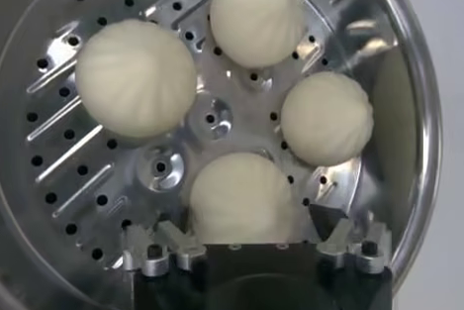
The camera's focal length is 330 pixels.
The real width of the small cream-white dough bun at (136, 72) is roughly 6.7cm.
The small cream-white dough bun at (136, 72) lies at roughly 17.8cm from the camera.
